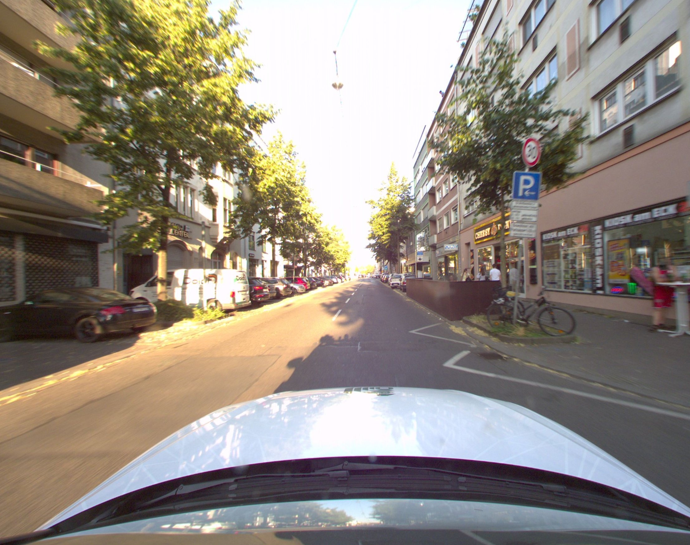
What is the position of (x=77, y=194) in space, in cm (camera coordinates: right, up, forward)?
(-994, 288, 1202)

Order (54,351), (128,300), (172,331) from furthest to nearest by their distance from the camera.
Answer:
(172,331)
(128,300)
(54,351)

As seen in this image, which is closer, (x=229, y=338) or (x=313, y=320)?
(x=229, y=338)

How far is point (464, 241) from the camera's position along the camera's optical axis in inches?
832

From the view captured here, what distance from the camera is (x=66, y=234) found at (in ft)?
41.4

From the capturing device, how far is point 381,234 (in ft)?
116

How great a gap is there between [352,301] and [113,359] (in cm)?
1129

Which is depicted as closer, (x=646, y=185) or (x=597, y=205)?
(x=646, y=185)

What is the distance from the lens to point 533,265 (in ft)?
39.5

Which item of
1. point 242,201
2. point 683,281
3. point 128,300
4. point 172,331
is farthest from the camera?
point 242,201

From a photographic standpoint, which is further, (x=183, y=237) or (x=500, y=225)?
(x=183, y=237)

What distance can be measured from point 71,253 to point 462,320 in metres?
15.5

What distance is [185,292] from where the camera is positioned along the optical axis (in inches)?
505

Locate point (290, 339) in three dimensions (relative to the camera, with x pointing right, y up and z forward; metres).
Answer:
(-1.25, -1.54, 7.16)

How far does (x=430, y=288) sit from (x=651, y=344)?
7830mm

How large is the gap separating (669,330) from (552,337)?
2752 millimetres

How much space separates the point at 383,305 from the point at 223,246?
677 inches

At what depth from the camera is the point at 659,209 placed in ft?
21.9

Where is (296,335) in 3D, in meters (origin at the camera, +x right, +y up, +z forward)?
(-1.18, -1.55, 7.63)

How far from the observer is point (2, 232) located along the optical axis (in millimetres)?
10850

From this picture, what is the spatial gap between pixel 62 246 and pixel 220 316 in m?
7.33

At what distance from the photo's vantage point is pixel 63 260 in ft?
42.2

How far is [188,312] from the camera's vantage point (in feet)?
35.2
